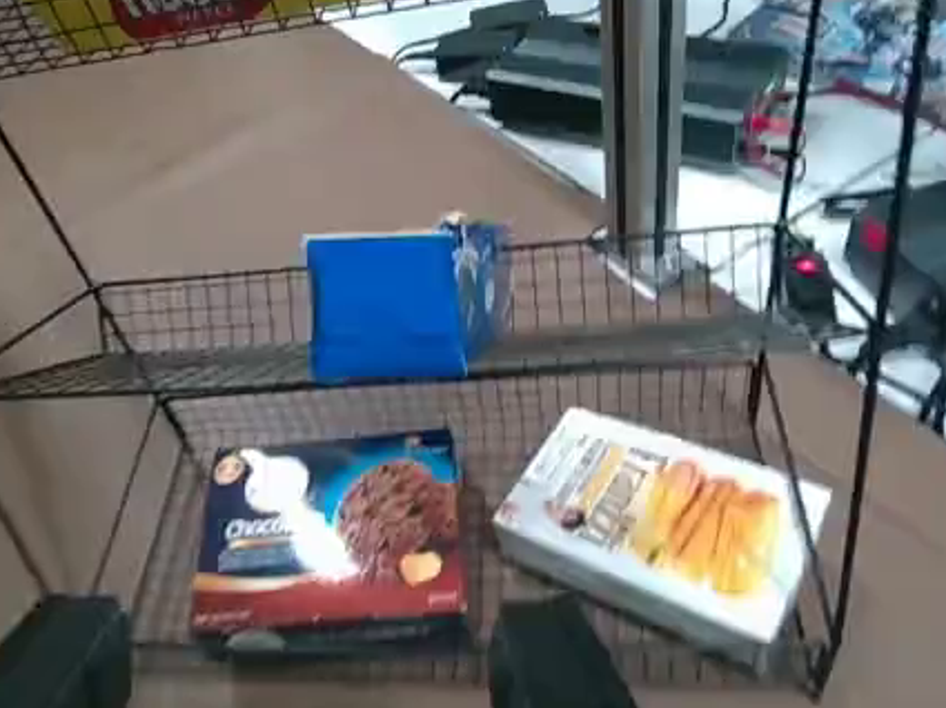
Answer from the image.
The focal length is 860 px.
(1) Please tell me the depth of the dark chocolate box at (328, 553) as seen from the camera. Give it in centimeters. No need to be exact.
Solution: around 49 cm
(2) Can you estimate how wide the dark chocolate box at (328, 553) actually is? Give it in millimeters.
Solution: around 151 mm
